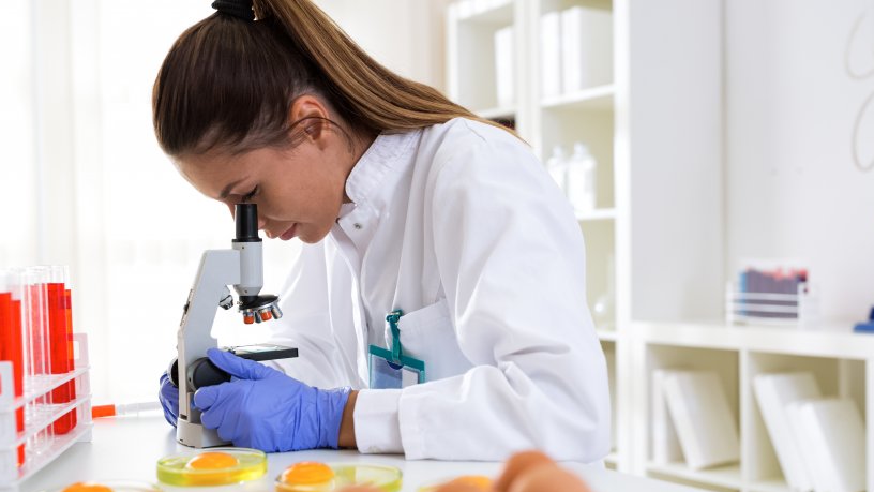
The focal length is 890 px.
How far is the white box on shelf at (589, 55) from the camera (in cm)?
284.8
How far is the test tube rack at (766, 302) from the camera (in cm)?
235.4
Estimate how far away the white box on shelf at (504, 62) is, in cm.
312.9
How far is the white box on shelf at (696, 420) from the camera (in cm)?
250.6
